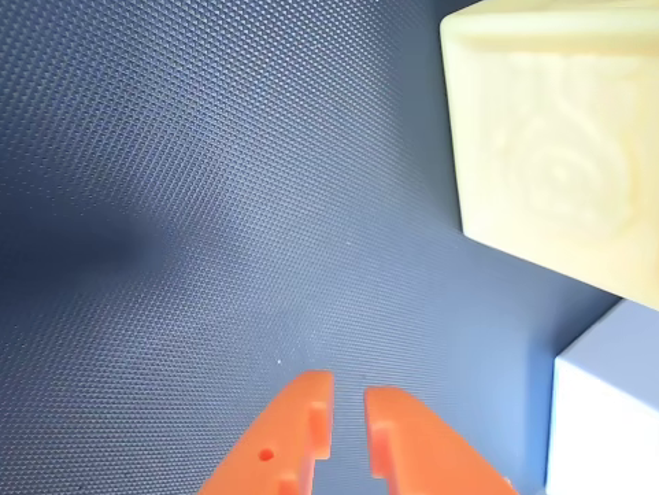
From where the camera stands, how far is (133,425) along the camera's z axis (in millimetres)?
164

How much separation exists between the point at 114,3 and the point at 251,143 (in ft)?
0.17

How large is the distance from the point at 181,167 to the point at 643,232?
0.14m

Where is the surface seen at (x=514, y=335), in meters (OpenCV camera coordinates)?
(0.110, 0.052, 0.282)

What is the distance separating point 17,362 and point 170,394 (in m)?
0.05

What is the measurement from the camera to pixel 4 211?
0.397 feet

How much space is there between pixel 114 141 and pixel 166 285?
0.05m

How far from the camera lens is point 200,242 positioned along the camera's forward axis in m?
0.15

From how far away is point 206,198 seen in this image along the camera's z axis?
0.15 metres

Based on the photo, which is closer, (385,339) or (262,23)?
(262,23)

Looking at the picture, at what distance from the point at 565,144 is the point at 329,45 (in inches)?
3.22

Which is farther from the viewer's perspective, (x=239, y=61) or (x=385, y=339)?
(x=385, y=339)

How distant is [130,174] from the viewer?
13.4cm

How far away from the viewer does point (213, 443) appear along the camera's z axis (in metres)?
0.19

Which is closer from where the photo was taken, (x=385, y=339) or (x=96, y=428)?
(x=96, y=428)

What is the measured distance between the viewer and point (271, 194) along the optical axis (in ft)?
0.52

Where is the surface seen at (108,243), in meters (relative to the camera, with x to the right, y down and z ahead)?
(-0.063, -0.001, 0.137)

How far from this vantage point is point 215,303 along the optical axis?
164 mm

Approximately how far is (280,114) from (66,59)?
0.06 m

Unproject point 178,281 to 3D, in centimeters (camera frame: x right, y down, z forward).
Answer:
(-4.8, 1.1, 15.3)

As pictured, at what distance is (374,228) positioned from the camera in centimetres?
19.1
